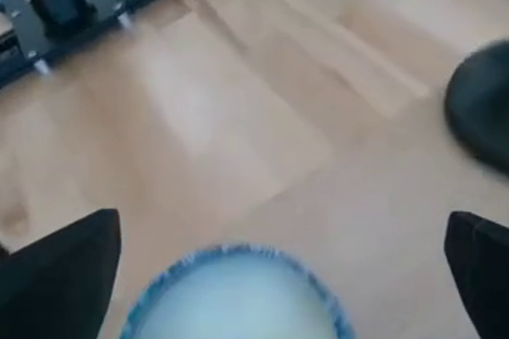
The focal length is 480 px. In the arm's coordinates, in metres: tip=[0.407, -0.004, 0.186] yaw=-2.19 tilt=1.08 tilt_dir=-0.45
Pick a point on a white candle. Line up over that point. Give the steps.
White candle: pixel (234, 338)
Spot straight below the gripper: (307, 271)
Error right in the image ≈ -0.020 m
Error up in the image ≈ -0.015 m
Image right, in the arm's axes = (cos(yaw), sin(yaw)) = (cos(-2.19), sin(-2.19)) = (-0.580, -0.814)
Image up, in the arm's axes = (-sin(yaw), cos(yaw)) = (0.814, -0.580)
Move = error right · image right + error up · image up = -0.020 · (-0.580, -0.814) + (-0.015) · (0.814, -0.580) = (-0.001, 0.025) m
Target = tip + move = (0.407, -0.004) + (-0.001, 0.025) = (0.406, 0.021) m
Length of the move = √((-0.001)² + 0.025²) = 0.025 m
Lined up to begin with (within 0.02 m)? 0.025 ≥ 0.02, so no
